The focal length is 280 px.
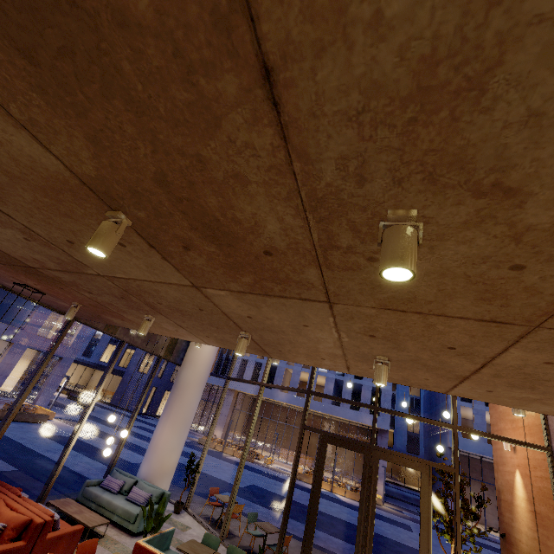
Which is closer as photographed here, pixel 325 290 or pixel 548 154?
pixel 548 154

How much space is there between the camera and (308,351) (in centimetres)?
430

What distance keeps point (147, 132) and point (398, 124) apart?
3.78 ft

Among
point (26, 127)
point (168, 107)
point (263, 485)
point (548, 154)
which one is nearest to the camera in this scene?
point (548, 154)

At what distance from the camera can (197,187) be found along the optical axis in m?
1.63

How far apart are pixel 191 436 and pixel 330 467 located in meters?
17.2

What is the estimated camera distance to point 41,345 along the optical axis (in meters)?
22.0

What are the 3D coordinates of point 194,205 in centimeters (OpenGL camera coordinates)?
(-53, 46, -179)

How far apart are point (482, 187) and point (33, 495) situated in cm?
1352

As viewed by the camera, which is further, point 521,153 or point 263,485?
point 263,485

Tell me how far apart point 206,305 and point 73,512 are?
762 cm

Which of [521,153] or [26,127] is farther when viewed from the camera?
[26,127]

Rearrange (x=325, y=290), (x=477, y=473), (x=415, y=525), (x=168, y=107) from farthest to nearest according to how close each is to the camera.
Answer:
(x=477, y=473) > (x=415, y=525) > (x=325, y=290) > (x=168, y=107)

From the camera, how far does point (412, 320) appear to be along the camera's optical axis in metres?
2.44

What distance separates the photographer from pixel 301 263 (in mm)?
2076

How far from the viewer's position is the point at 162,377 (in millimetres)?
41094

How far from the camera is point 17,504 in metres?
5.42

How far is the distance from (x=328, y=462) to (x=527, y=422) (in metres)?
32.4

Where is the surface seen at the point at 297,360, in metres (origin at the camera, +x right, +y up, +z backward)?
(0.38, -1.55, -5.13)

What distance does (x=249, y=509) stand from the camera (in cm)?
1325

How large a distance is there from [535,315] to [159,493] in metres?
10.3

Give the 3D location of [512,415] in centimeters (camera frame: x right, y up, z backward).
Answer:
(741, -438, -873)

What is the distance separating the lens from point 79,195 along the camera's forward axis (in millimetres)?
2039
